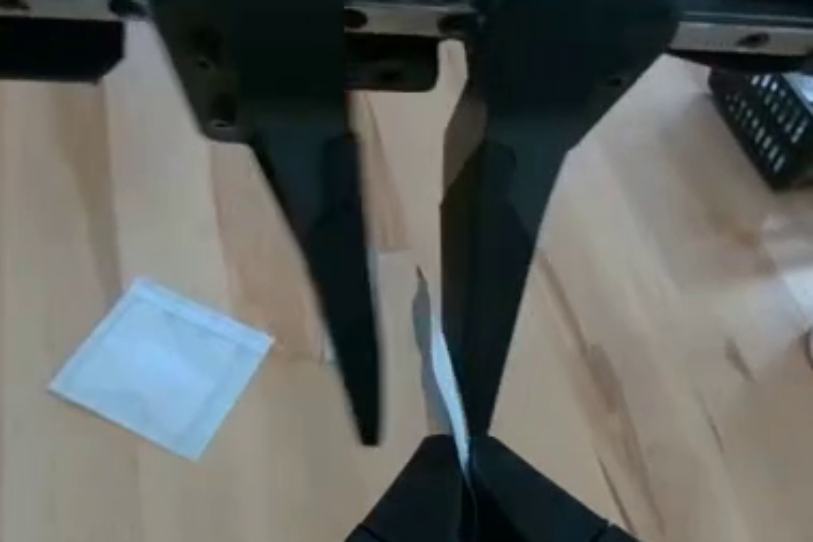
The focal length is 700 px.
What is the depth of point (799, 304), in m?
0.336
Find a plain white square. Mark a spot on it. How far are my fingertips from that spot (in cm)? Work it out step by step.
Where the fingertips would meet: pixel (478, 476), depth ~ 10.9 cm
Plain white square: pixel (166, 360), depth ~ 27.8 cm
Forward = object depth - fingertip depth = 27.8 - 10.9 = 16.9 cm
Right of the fingertips ~ -10.7 cm
Down from the fingertips ~ -1.7 cm
Total distance = sqrt(forward**2 + right**2 + down**2) = sqrt(16.9**2 + (-10.7)**2 + (-1.7)**2) = 20.1 cm
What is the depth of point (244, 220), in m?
0.317
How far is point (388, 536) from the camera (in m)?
0.072
